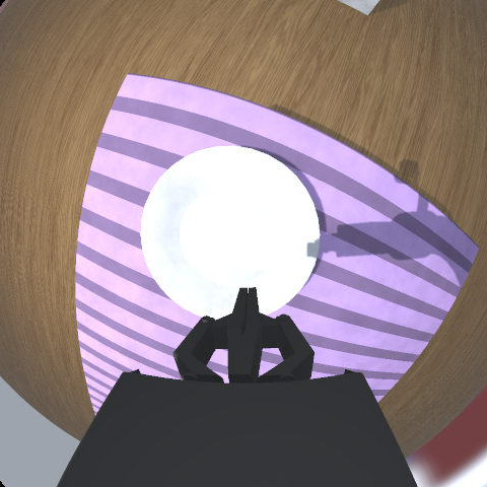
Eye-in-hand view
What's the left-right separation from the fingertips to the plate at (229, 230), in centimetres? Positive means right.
-2.7
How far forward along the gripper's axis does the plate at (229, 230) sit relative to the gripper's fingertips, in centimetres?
12.1
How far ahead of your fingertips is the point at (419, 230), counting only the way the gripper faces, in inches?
5.2
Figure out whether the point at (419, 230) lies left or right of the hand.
right
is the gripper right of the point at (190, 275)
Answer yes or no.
Yes.
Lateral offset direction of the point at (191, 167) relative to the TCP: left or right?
left
